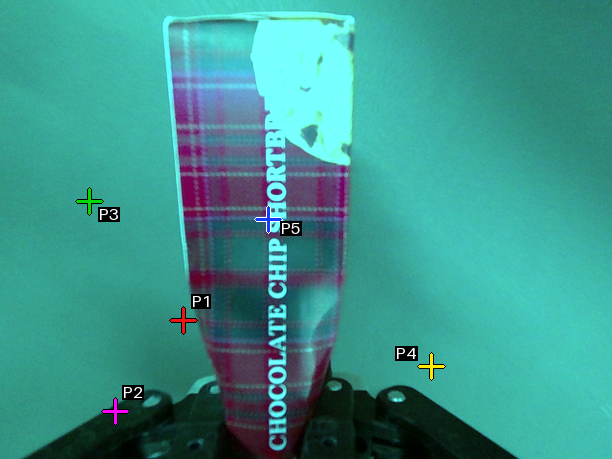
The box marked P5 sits 8.9 cm from the camera.
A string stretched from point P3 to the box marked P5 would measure 18.7 cm.
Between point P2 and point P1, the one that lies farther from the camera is point P1.
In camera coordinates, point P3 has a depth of 22.7 cm.
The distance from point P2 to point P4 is 20.5 cm.
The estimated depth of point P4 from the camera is 25.1 cm.
